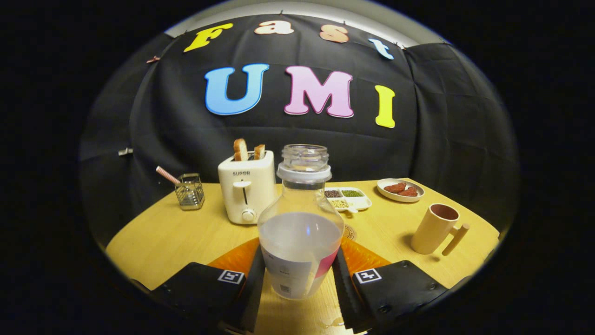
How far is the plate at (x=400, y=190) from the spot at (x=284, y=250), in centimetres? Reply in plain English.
roughly 57.8cm

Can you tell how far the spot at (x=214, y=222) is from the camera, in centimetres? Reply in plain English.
It's roughly 31.3cm from the lens.

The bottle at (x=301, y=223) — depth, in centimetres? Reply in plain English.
That's 8.6cm.

